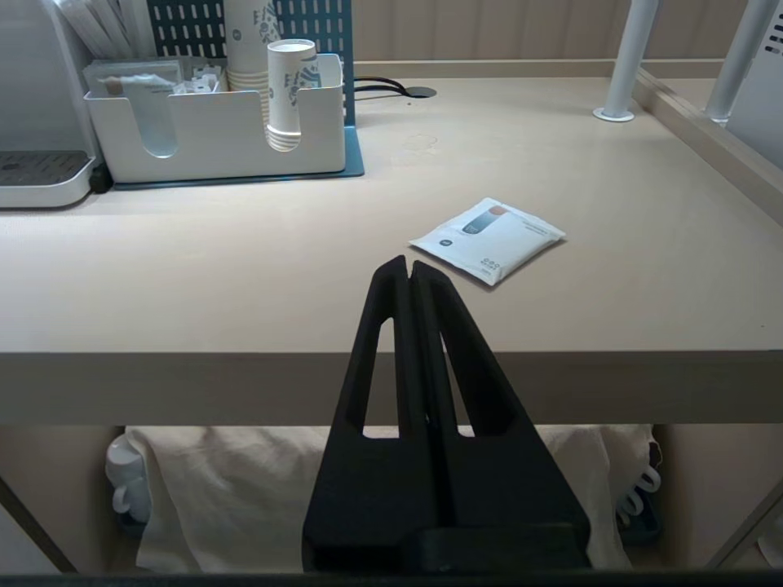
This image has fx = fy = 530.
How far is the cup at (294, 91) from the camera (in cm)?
55.3
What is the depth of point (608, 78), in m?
0.914
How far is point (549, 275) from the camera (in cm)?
47.7
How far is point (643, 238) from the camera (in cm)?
52.1
